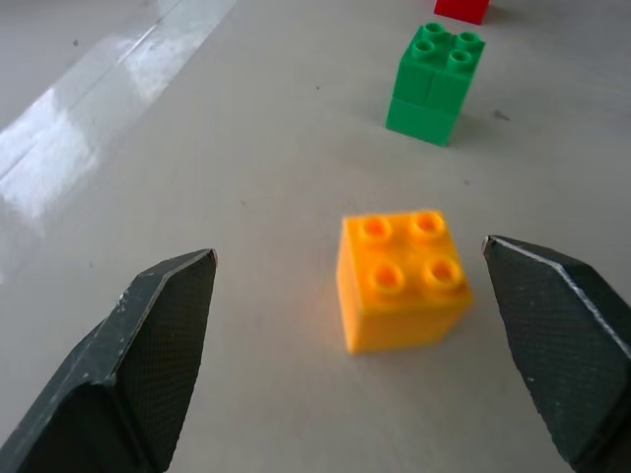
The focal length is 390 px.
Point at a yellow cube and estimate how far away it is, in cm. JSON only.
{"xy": [404, 291], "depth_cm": 10.5}
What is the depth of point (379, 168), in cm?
17.1
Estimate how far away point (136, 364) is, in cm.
6.1
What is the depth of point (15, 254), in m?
0.144
